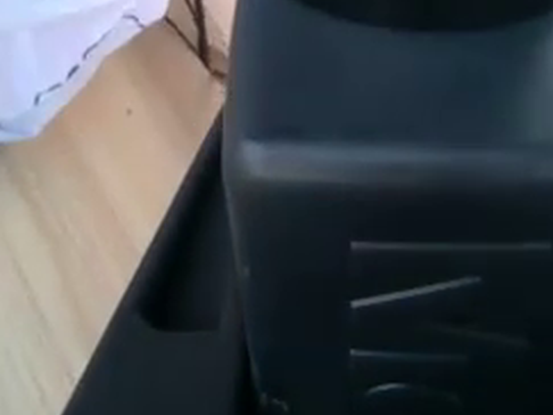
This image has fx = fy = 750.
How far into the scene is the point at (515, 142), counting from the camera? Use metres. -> 0.055 metres.
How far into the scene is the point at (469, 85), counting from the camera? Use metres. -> 0.059 metres.
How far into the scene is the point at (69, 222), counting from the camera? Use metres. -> 0.311 metres.
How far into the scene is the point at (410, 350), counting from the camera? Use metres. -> 0.069 metres.
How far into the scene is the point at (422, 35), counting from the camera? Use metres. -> 0.063 metres.
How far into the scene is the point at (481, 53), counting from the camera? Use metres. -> 0.061 metres.
